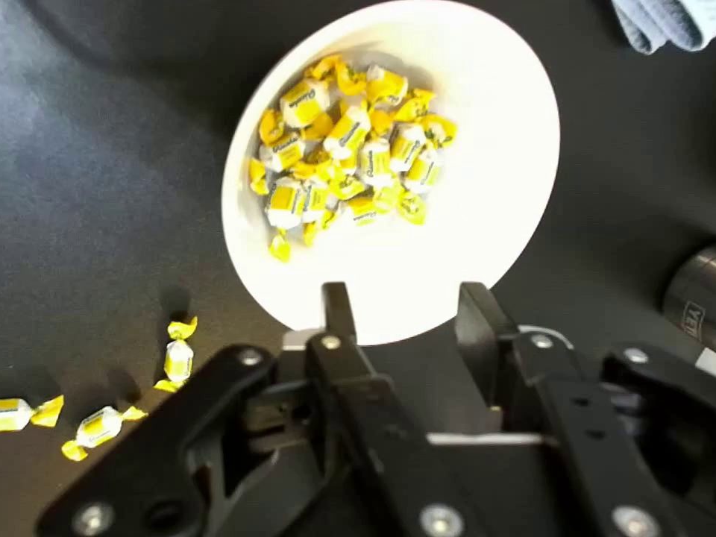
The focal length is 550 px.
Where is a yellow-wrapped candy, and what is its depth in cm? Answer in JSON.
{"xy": [437, 125], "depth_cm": 29.7}
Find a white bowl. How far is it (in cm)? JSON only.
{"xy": [400, 262], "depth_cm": 31.4}
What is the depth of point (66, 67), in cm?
24.6
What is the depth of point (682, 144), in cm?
39.4
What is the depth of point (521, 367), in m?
0.12
